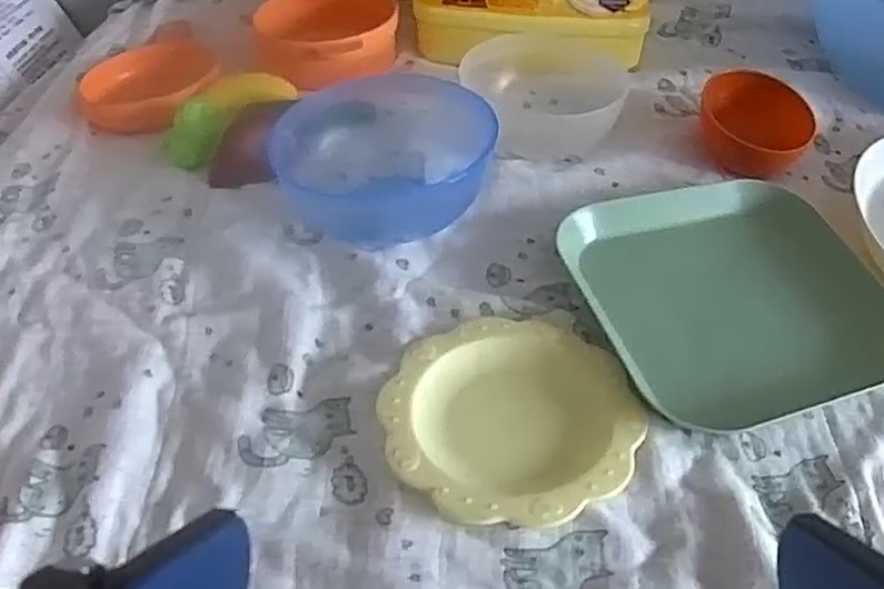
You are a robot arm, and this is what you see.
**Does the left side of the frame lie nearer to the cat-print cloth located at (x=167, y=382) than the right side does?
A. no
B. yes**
B.

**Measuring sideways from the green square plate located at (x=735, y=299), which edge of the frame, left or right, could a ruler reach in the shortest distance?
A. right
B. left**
A.

